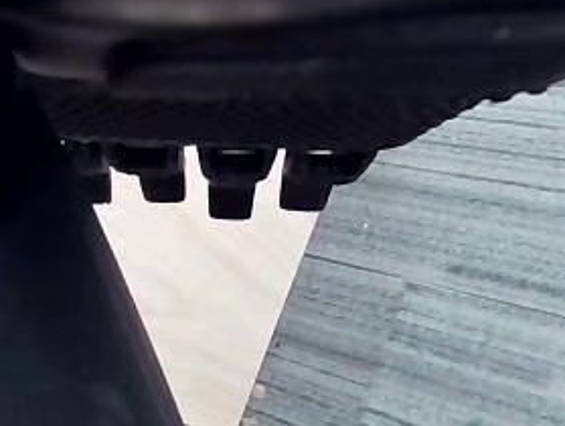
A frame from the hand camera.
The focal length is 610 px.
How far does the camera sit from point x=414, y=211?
66.9 centimetres.
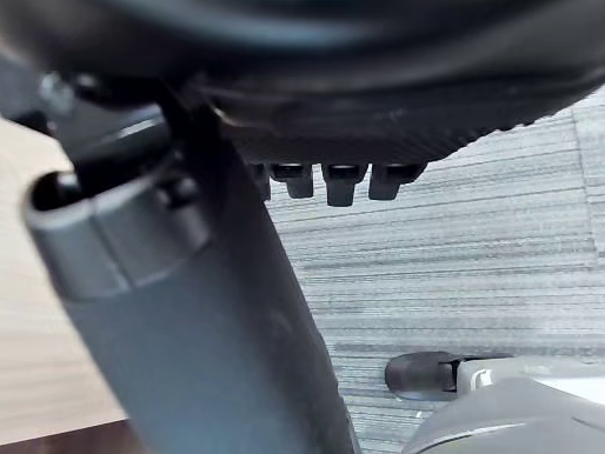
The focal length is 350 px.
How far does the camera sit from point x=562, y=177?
53.7 centimetres.
